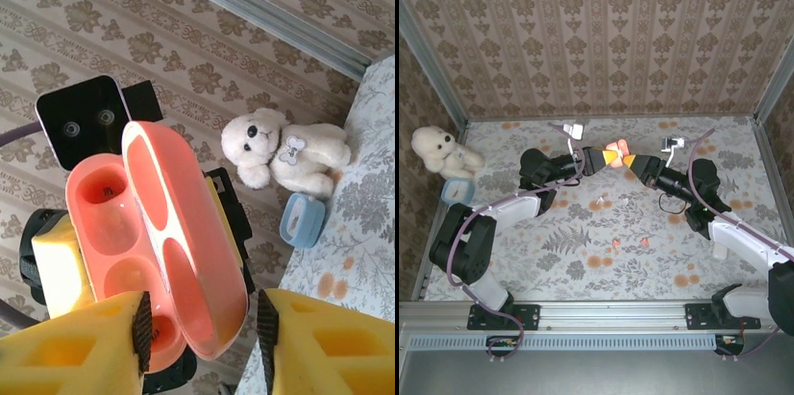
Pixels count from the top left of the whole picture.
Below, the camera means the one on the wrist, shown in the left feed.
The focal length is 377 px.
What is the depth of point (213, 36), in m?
0.780
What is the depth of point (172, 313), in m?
0.100
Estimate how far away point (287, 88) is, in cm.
80.6
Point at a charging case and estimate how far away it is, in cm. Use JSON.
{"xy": [169, 241], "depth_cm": 9.1}
